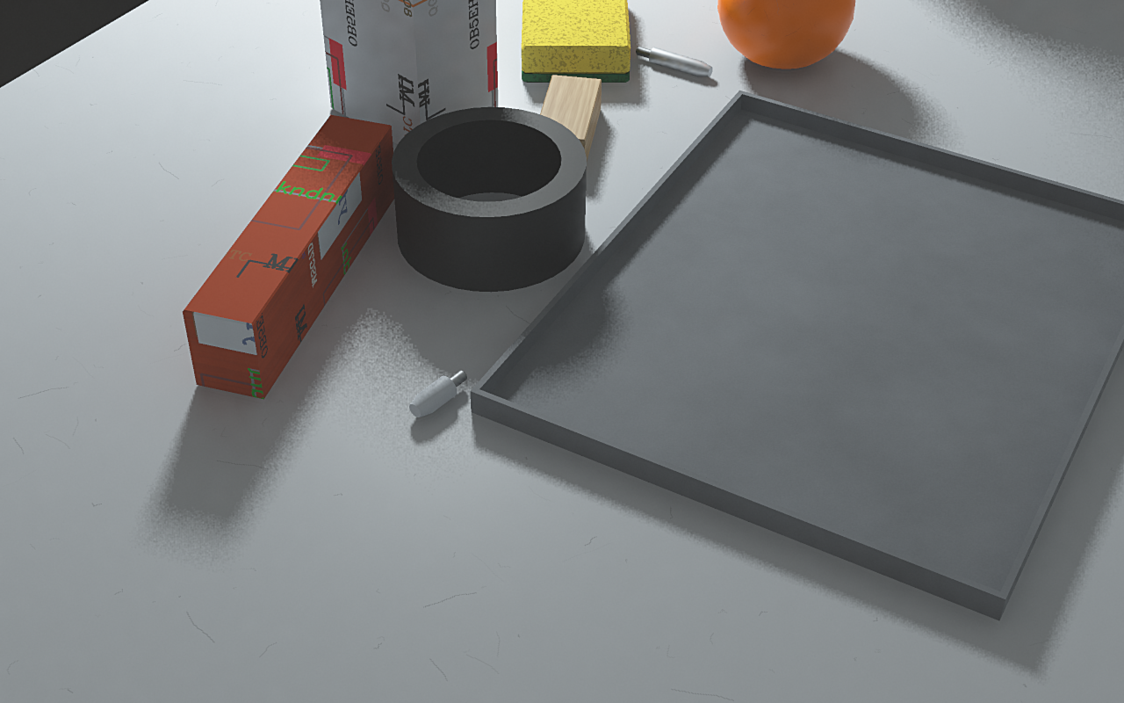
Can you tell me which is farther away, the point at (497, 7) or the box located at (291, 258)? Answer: The point at (497, 7).
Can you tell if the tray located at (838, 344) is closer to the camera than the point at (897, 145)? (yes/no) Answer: Yes.
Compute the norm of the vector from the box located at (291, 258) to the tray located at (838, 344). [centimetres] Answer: 27.3 centimeters.
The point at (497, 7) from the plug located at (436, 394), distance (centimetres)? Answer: 39.1 centimeters.
